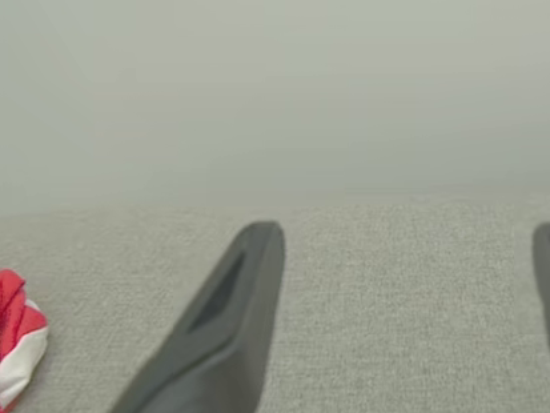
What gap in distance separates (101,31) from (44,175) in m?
0.20

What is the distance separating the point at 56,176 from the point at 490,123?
49.8 cm

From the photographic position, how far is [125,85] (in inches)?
29.43

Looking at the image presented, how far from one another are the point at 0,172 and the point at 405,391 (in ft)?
2.25

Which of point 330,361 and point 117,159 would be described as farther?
point 117,159

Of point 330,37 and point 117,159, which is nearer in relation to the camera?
point 330,37

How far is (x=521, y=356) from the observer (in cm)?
26.6

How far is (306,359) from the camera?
29.2cm

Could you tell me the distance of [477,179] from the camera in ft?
2.32

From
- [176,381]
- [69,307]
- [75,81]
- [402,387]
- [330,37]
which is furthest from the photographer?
[75,81]

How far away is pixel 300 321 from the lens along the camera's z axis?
317 millimetres

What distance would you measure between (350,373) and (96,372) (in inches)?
4.48

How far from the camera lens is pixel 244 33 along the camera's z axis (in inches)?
27.24

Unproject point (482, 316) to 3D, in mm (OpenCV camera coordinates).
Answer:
(97, 52, 295)

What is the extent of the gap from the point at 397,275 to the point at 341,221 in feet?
0.25

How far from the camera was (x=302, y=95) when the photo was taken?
708 millimetres

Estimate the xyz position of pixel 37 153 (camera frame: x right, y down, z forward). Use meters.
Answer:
(-0.260, -0.059, 0.812)

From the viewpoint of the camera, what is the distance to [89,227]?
1.537 feet

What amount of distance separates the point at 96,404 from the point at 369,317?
0.398 feet

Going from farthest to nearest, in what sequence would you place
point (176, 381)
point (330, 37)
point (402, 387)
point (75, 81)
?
point (75, 81) > point (330, 37) > point (402, 387) > point (176, 381)

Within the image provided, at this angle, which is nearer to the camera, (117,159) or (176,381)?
(176,381)

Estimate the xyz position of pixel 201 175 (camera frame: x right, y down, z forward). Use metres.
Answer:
(-0.079, -0.035, 0.781)

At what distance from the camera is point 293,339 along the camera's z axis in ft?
1.00
